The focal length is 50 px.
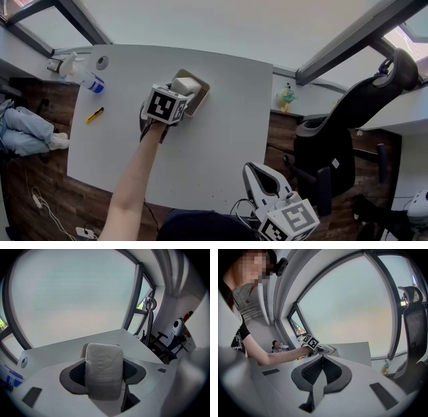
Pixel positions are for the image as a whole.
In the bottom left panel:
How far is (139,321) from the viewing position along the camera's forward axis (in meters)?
1.173

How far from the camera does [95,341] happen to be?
0.716ft

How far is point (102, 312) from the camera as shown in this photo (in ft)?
1.886

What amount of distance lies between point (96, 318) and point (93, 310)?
9.8 centimetres

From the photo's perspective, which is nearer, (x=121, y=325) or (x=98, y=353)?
(x=98, y=353)

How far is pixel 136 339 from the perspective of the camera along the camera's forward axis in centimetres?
28.2

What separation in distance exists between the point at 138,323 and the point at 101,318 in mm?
1175

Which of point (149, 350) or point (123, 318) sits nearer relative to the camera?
point (149, 350)

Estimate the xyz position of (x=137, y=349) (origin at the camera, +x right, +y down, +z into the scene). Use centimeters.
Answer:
(16.5, 8.3, 21.8)

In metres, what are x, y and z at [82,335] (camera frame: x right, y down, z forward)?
(-0.284, 0.033, 0.612)

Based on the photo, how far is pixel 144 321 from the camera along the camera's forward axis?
1.127m

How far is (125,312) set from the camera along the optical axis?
0.753 m

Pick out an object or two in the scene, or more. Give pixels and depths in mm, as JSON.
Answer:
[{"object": "packet", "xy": [104, 370], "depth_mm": 81}]

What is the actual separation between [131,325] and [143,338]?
484mm

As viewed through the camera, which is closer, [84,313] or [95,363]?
[95,363]

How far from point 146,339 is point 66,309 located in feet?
2.918

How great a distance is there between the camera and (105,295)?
0.464m

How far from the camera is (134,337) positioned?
294 millimetres
